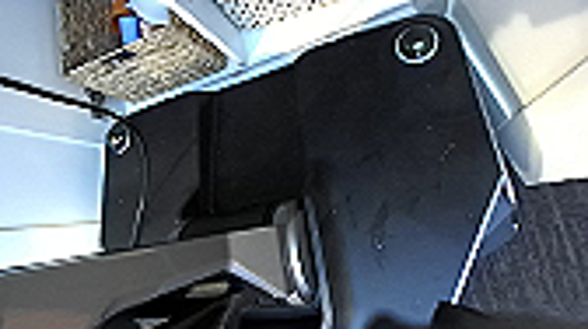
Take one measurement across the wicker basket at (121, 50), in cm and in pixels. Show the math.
Real size ≈ 34.9 cm
Edge pixels: (64, 50), (218, 50)
Apparent size = 218 - 64 = 154 px
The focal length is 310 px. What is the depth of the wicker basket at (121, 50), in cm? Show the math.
Distance = focal length * real size / apparent size = 310 * 34.9 / 154 = 70.3 cm
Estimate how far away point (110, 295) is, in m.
0.16
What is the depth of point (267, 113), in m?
0.53
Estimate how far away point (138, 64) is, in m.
0.66
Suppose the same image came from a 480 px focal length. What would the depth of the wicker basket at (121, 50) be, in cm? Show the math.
Distance = focal length * real size / apparent size = 480 * 34.9 / 154 = 108.8 cm
